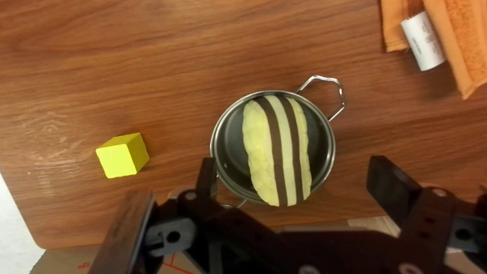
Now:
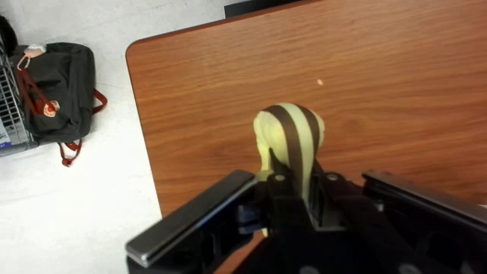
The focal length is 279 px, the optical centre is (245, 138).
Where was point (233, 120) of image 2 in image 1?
[20, 2]
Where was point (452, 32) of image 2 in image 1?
out of view
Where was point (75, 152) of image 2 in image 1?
out of view
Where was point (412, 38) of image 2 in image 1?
out of view
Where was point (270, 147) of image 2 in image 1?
moved
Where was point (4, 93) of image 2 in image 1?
out of view
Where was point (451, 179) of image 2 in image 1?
[275, 69]
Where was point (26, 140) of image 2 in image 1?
out of view
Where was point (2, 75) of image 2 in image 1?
out of view
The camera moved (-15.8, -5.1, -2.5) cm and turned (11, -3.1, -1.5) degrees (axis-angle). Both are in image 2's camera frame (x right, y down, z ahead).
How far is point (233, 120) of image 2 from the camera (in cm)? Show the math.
Same point in image 1: (20, 2)
Lens distortion: small
Corrected for the turn = (20, 2) rotated by (-11, 3.1, 1.5) degrees = (61, 62)
Shift in x = 61 - 233 = -172 px
Pixels from centre = 61 - 245 = -184 px
Depth = (focal length * move right - pixels from centre * move ahead) / shift = (279 * (-15.8) - (-184) * (-2.5)) / (-172) = (-4408.2 - 460) / (-172) = -4868.2 / (-172) = 28.3 cm
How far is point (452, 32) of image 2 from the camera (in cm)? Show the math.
Same point in image 1: out of view, so can't triangulate
Depth ≈ 24.1 cm
